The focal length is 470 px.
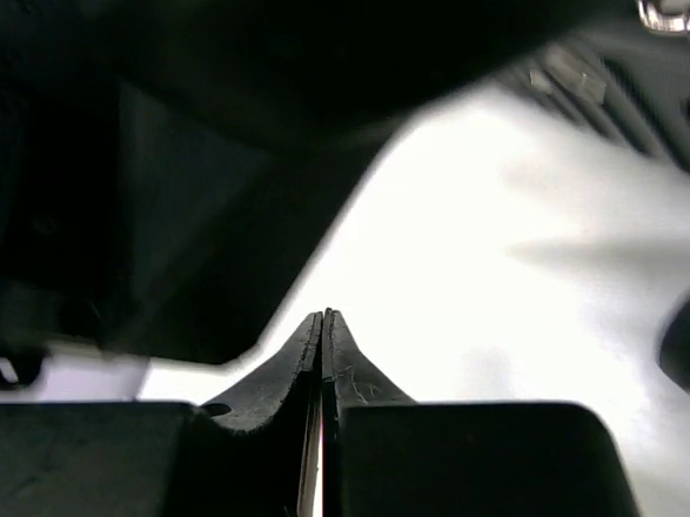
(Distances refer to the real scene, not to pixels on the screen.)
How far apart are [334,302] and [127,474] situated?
0.32 metres

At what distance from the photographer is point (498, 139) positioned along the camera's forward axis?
11.63 inches

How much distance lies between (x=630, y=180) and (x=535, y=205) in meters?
0.05

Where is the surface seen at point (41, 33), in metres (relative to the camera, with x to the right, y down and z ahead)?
(-0.050, -0.037, 0.077)

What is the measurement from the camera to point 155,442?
0.03m

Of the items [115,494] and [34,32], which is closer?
[115,494]

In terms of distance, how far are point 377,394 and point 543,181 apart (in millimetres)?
210

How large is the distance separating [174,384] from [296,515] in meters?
0.52

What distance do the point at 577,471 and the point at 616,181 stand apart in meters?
0.23

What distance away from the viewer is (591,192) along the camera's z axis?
0.754ft

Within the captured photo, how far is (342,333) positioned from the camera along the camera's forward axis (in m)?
0.12

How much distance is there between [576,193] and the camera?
0.773 ft

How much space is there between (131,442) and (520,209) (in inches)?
10.05

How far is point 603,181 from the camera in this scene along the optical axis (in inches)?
8.94

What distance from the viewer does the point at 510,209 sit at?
264mm

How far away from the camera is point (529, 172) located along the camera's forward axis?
0.870 ft

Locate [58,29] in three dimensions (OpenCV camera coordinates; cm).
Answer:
(-4.9, -3.9, 7.9)

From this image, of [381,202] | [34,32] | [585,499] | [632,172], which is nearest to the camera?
[585,499]

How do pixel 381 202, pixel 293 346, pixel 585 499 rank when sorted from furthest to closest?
1. pixel 381 202
2. pixel 293 346
3. pixel 585 499

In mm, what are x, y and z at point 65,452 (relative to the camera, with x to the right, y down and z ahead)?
(-20, 14, 32)

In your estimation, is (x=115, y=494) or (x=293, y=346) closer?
(x=115, y=494)

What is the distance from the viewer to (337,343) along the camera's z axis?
11.4 centimetres

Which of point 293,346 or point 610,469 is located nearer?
point 610,469
